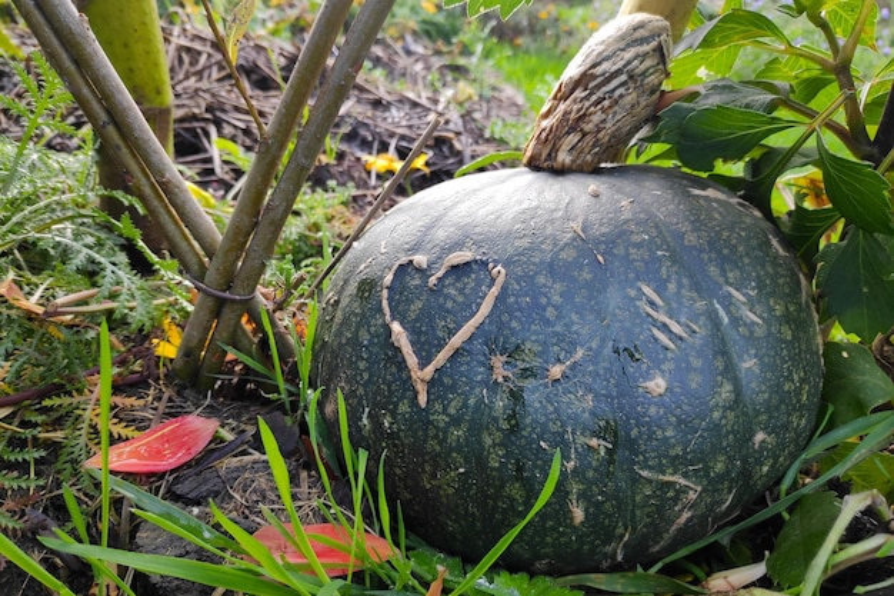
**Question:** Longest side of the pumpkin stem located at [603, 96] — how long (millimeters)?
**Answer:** 80mm

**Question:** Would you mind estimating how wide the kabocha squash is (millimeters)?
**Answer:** 190mm

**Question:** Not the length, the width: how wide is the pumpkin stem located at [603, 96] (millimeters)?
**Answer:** 41mm

